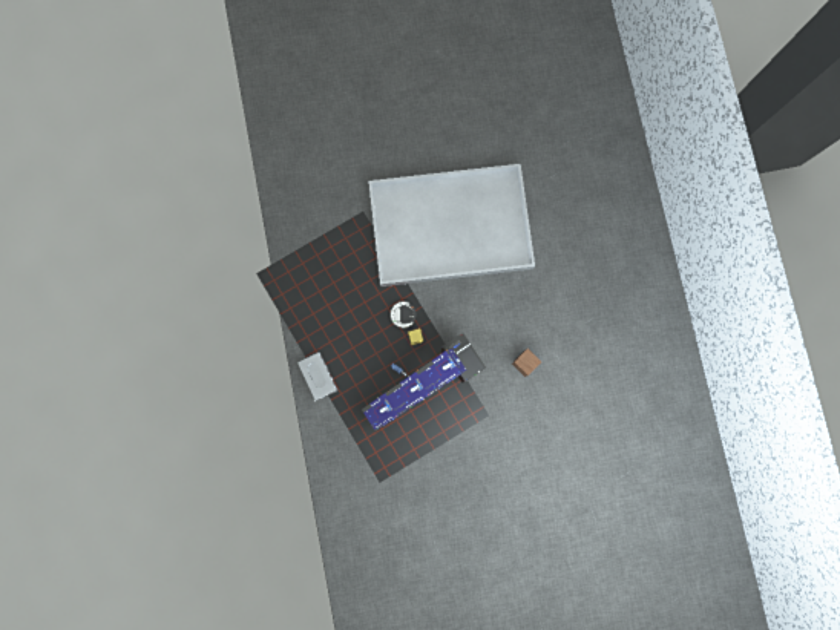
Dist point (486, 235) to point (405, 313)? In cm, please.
23

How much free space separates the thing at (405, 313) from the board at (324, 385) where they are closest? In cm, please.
16

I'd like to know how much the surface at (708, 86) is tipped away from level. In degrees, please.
90

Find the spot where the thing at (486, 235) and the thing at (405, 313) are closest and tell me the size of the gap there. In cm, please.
4

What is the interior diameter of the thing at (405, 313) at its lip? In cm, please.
4

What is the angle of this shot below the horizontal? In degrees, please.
79

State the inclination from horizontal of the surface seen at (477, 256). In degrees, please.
0

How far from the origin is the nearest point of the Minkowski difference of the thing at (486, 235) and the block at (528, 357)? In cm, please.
16

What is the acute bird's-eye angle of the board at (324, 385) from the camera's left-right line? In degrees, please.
64

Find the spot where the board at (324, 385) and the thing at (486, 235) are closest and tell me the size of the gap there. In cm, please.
18

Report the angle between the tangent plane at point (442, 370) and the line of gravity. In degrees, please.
68

